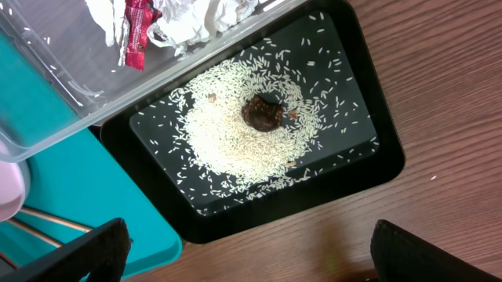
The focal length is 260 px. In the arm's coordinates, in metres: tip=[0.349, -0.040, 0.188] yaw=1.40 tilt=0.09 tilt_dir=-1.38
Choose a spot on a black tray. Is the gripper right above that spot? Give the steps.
Black tray: at (351, 177)
Going straight down, the gripper lands at: (265, 92)
Gap right in the image ≈ 0.100 m
Gap up in the image ≈ -0.089 m
Image right, in the arm's axes = (cos(yaw), sin(yaw)) = (cos(1.40), sin(1.40)) = (0.170, 0.985)
Image up, in the arm's axes = (-sin(yaw), cos(yaw)) = (-0.985, 0.170)
Move = gap right × image right + gap up × image up = 0.100 × (0.170, 0.985) + (-0.089) × (-0.985, 0.170) = (0.105, 0.083) m
Target = tip + move = (0.349, -0.040) + (0.105, 0.083) = (0.454, 0.043) m
Distance to move = √(0.105² + 0.083²) = 0.134 m
Lined up (within 0.02 m)? 0.134 ≥ 0.02, so no
